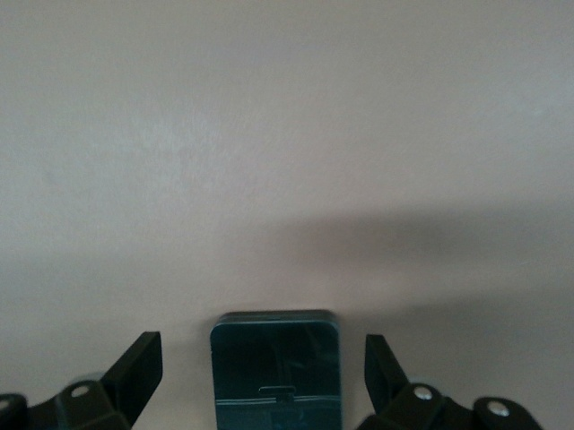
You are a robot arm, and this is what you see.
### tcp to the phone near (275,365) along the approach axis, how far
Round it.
The along-axis distance from the fingertips to the phone near (275,365) works out to 0.02m.

